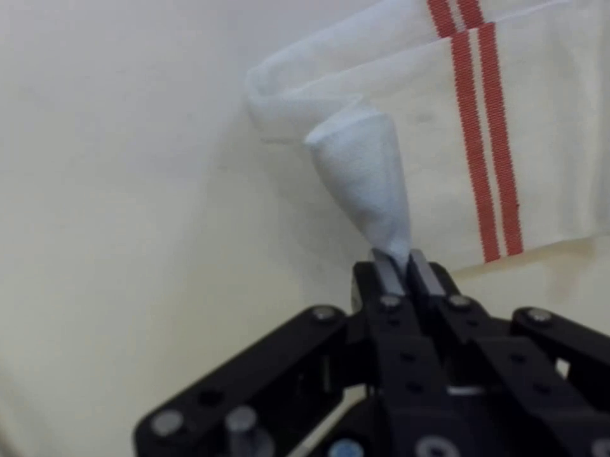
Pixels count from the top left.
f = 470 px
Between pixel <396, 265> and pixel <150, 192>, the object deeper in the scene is pixel <150, 192>.
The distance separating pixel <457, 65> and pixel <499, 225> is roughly 97 mm.
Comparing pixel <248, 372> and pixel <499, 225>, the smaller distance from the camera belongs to pixel <248, 372>.
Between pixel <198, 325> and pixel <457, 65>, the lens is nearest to pixel <457, 65>.
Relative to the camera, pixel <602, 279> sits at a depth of 300 mm.
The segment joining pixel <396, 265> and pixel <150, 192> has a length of 170 mm.
